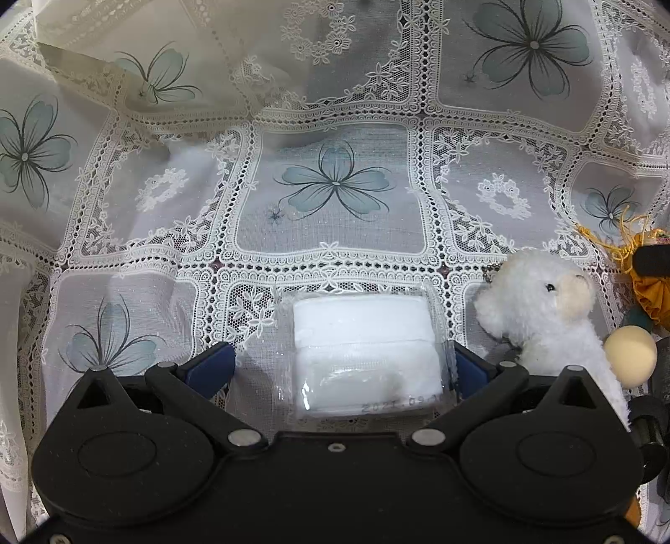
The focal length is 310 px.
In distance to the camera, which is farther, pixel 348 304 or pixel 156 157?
pixel 156 157

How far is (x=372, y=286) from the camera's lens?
0.15 metres

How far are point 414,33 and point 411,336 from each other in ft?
0.51

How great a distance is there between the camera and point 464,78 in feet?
0.48

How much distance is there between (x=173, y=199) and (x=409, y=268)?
0.509ft

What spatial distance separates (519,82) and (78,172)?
291 mm

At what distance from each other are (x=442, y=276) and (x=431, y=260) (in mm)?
11

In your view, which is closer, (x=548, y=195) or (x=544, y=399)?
(x=544, y=399)

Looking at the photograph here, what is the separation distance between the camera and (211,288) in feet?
0.49

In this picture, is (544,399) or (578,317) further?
(578,317)

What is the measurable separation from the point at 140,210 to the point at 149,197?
0.01 metres

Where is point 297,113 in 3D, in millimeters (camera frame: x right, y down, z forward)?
(-27, -107, 187)

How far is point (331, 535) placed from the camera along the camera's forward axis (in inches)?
1.42

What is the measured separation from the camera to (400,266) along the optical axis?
16.0 cm

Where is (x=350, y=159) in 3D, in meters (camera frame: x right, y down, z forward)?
(0.008, -0.078, 0.202)

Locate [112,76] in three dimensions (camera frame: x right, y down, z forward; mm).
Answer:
(-142, -125, 128)

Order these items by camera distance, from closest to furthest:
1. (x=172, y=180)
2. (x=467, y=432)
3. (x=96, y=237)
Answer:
(x=467, y=432) → (x=96, y=237) → (x=172, y=180)

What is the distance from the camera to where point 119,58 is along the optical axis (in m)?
0.12

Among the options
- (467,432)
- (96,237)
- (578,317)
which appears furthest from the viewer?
(96,237)

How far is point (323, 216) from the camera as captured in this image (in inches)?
6.97

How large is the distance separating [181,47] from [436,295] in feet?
0.67

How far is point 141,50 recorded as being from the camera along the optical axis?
120mm

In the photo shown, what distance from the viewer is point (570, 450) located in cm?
4.4
